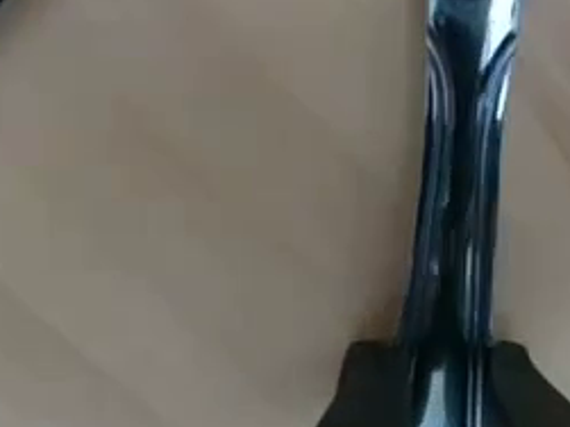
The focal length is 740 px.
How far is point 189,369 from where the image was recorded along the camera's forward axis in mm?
88

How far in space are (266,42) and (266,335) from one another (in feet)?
0.110

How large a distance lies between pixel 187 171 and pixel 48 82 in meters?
0.016

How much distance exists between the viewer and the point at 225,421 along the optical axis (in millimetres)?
90

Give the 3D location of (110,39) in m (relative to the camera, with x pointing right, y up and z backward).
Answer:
(-0.017, 0.017, -0.075)

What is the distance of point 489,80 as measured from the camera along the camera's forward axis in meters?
0.079

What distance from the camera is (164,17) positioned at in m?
0.075

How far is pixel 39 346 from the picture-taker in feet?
0.280

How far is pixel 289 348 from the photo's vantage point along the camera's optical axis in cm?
8.8

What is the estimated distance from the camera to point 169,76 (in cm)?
7.7

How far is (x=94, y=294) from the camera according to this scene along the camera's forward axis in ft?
0.275

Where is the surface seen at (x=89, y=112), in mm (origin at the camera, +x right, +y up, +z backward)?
(-19, 10, -77)

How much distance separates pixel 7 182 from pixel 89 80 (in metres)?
0.014

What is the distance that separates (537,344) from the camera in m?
0.090

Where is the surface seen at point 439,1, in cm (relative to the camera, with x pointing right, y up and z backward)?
(1.6, 2.2, -7.6)

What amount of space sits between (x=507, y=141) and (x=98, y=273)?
4.8 centimetres
